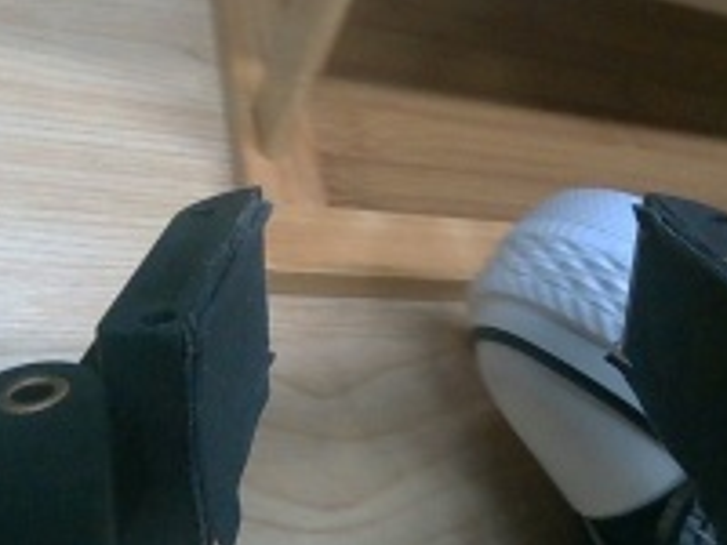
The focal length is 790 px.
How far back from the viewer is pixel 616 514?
0.140 m

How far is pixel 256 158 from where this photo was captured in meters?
0.198

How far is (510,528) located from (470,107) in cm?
13.5

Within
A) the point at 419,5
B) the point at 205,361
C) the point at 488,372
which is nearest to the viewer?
the point at 205,361

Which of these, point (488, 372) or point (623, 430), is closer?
point (623, 430)

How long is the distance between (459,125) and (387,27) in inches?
1.84

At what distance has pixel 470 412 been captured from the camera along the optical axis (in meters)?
0.187

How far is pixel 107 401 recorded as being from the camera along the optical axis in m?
0.069

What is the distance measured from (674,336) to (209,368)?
0.053 meters

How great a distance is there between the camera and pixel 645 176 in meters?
0.265

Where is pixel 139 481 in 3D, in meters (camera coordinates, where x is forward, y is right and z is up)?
(0.075, -0.021, -0.019)

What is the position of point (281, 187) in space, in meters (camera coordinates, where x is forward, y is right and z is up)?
(0.196, -0.020, 0.021)

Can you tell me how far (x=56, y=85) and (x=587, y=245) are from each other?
139mm

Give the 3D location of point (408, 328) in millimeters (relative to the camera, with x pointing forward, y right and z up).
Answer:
(195, 11, -14)

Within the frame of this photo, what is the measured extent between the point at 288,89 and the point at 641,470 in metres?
0.113

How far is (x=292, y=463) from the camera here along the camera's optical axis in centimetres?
16.3

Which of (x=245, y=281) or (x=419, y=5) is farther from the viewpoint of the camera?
(x=419, y=5)

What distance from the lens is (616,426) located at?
0.422 ft

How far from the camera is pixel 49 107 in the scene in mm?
196

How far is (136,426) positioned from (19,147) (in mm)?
134

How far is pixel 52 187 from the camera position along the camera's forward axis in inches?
7.17

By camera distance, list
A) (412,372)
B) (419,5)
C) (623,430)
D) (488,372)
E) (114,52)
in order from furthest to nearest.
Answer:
(419,5) → (114,52) → (412,372) → (488,372) → (623,430)
